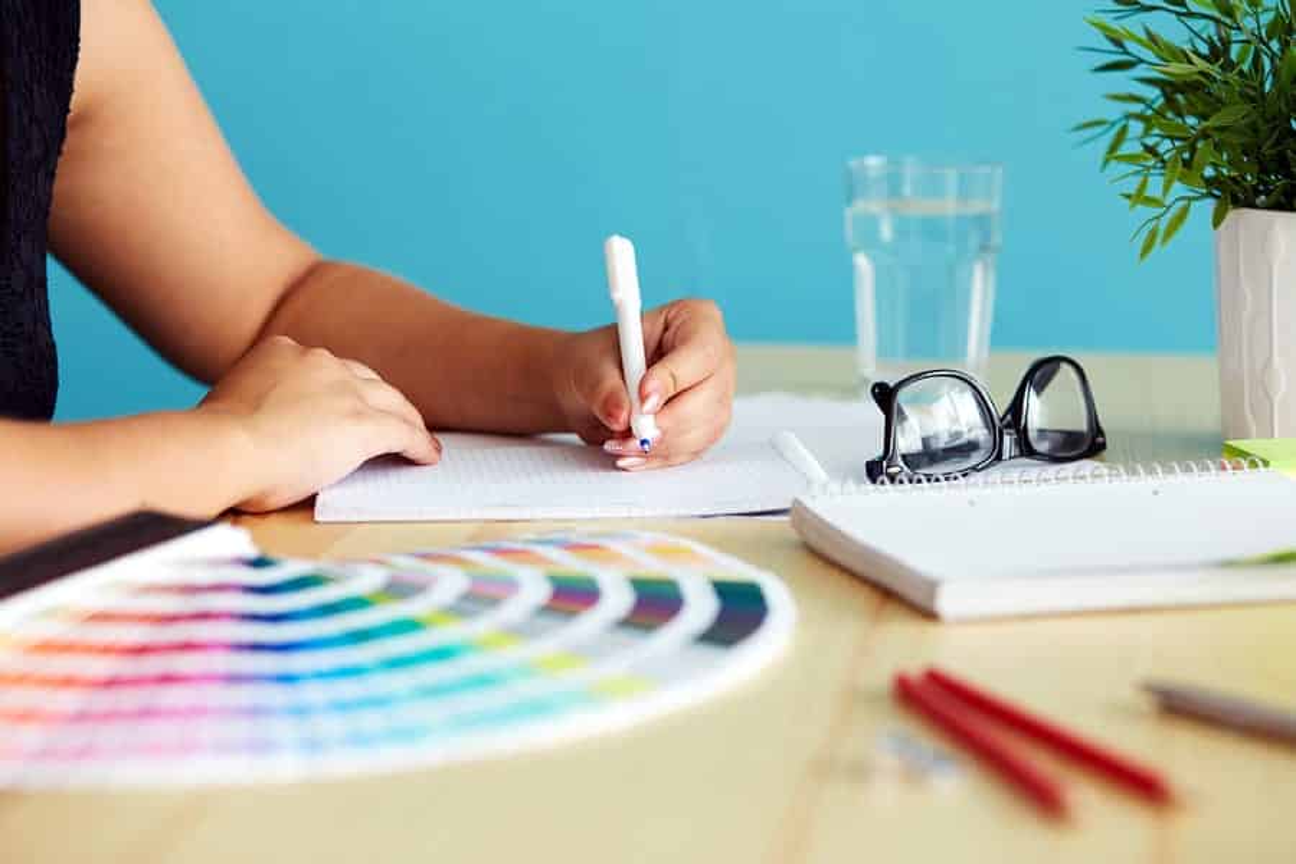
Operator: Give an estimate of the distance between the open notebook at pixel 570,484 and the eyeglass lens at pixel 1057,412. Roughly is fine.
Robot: about 0.3m
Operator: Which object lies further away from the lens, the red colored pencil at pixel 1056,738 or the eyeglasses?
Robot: the eyeglasses
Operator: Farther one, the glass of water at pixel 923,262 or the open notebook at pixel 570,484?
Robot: the glass of water
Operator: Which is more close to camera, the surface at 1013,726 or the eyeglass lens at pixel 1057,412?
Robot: the surface at 1013,726
